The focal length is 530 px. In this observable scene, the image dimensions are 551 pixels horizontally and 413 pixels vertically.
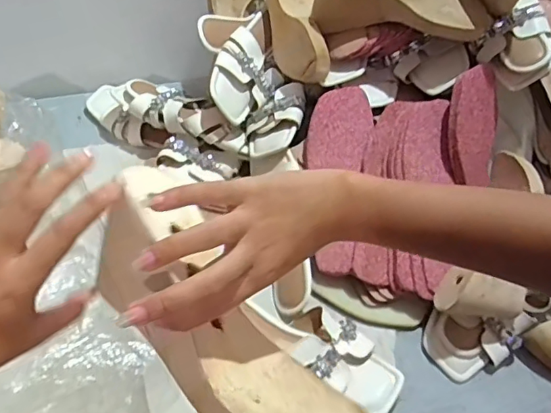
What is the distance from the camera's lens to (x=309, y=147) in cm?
69.9

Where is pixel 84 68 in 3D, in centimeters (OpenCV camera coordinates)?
(-31.4, -22.8, 87.2)

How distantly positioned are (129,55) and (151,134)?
18.5 cm

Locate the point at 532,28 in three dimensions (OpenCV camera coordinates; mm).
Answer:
(316, -218, 628)

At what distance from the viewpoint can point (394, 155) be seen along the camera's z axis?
66.2 cm

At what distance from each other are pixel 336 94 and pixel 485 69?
0.19 metres

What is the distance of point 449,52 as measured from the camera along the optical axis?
679 mm

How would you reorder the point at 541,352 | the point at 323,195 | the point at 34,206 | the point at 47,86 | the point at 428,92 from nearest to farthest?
the point at 34,206, the point at 323,195, the point at 541,352, the point at 428,92, the point at 47,86

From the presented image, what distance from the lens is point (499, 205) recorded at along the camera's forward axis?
1.046 ft

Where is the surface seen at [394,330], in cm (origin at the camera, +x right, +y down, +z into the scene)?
(14.6, 15.1, 65.1)

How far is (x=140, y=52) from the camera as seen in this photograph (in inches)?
35.20

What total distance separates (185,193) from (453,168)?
0.45 metres

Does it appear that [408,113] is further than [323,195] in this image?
Yes

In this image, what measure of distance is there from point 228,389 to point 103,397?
31.1cm

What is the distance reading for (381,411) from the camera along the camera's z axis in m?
0.56

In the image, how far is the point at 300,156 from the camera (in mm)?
704

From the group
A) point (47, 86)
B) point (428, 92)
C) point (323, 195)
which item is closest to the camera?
point (323, 195)

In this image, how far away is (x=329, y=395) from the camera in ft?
1.16

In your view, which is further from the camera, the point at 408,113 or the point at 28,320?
the point at 408,113

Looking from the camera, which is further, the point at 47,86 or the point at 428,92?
the point at 47,86

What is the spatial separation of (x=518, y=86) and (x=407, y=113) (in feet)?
0.45

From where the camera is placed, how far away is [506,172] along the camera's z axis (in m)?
0.65

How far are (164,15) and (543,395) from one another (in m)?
0.77
